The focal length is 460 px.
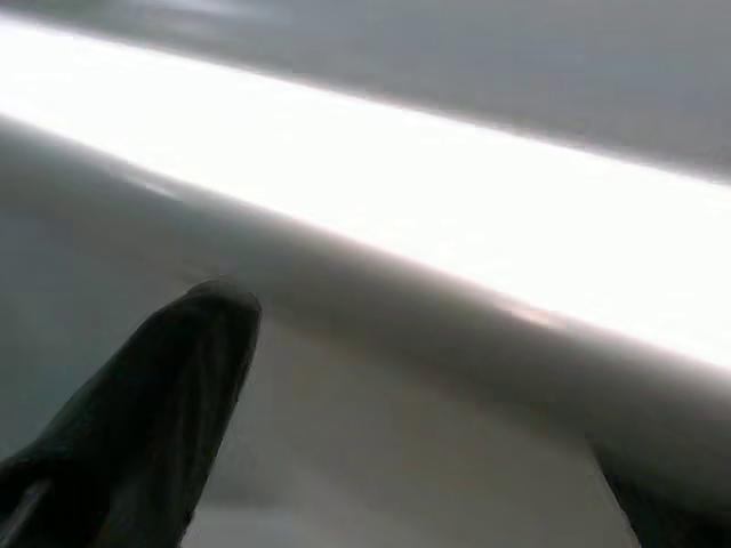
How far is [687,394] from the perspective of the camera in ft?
0.38

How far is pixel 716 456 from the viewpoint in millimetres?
101

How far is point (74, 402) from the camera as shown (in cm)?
6.5

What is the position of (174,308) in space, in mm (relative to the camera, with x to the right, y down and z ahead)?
(-32, 7, 76)

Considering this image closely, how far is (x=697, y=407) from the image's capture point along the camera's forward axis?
4.40 inches

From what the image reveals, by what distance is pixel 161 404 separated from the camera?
6.1 centimetres

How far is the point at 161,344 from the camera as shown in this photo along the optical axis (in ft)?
0.22

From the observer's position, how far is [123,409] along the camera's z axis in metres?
0.06

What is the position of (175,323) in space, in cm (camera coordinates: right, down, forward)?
(-3.0, 0.9, 7.2)

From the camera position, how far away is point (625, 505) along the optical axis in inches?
3.46

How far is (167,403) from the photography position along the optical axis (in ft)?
0.20
